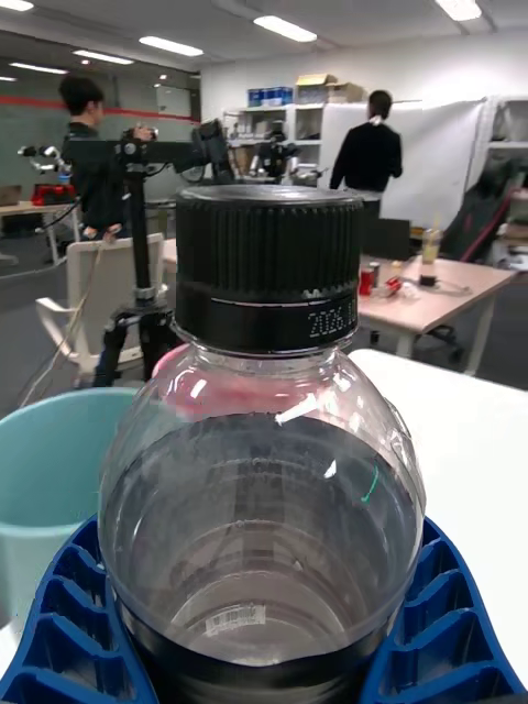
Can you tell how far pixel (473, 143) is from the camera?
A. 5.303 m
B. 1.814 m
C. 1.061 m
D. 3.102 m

A

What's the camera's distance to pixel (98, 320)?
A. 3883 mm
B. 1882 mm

B

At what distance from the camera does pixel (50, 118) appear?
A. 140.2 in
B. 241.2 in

B

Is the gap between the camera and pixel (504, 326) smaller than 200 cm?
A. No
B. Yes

A

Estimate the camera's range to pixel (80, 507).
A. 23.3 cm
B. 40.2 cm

B

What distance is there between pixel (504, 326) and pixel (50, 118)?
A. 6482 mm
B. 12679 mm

A

